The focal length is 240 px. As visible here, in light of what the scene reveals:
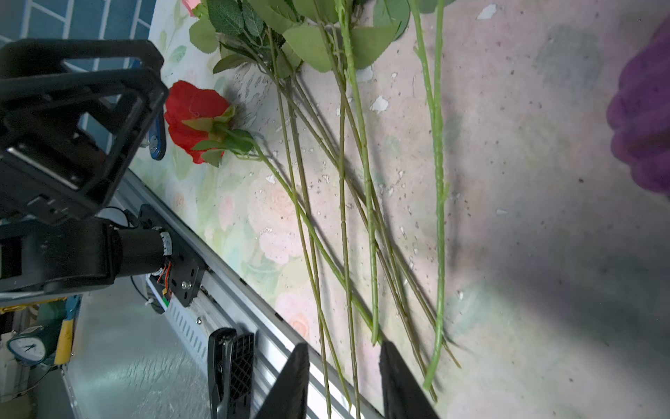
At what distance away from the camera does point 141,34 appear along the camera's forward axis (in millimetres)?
499

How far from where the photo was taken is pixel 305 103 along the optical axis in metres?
0.247

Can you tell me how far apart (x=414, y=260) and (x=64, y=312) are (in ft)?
2.769

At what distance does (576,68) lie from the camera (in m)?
0.148

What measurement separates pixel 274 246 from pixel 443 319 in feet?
0.596

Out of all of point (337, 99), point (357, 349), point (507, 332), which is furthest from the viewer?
point (337, 99)

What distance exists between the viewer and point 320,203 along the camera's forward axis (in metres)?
0.241

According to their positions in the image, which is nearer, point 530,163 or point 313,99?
point 530,163

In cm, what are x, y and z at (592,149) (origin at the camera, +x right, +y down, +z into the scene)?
(15.7, -3.4, 14.1)

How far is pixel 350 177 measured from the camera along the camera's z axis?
226 millimetres

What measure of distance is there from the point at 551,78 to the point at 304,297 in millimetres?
257

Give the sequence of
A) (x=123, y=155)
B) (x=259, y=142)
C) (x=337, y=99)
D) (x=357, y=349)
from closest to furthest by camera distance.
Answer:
1. (x=123, y=155)
2. (x=357, y=349)
3. (x=337, y=99)
4. (x=259, y=142)

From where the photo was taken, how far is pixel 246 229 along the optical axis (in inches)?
11.63

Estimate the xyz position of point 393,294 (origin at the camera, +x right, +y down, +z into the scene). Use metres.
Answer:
(0.047, 0.065, 0.187)

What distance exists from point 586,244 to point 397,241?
4.60 inches

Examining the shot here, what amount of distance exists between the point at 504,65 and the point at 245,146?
25.6cm

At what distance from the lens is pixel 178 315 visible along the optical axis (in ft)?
1.174

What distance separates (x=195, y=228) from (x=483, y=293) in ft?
1.187

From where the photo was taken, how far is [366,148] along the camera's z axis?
0.716ft

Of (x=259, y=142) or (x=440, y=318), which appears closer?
(x=440, y=318)

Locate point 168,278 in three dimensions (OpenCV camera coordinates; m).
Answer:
(-0.246, 0.096, 0.351)

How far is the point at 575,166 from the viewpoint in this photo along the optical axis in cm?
14.5

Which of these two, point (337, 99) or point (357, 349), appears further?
point (337, 99)
